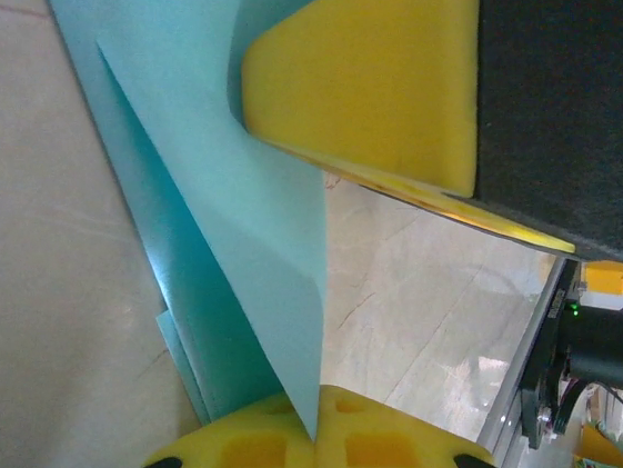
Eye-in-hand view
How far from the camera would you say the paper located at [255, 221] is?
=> It's about 7.7 cm away.
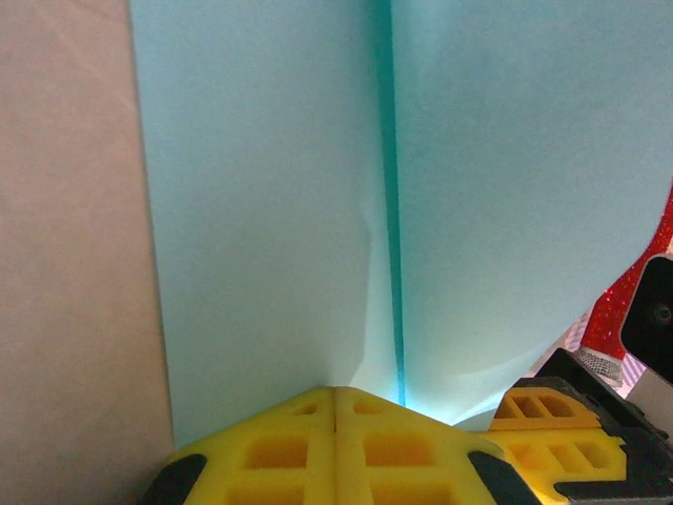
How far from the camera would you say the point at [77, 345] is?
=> It's about 4.7 cm away.
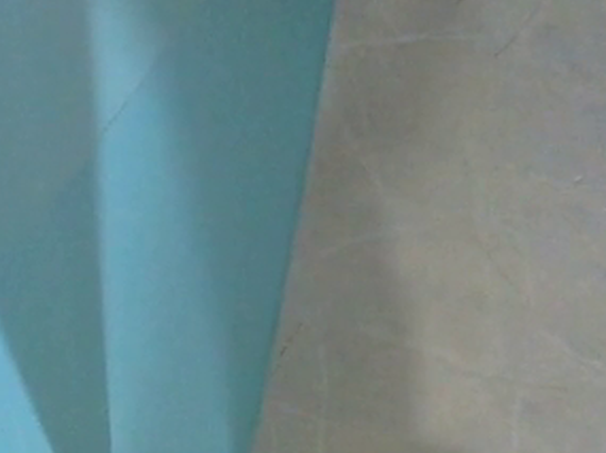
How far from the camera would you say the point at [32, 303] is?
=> It's about 10.2 cm away.
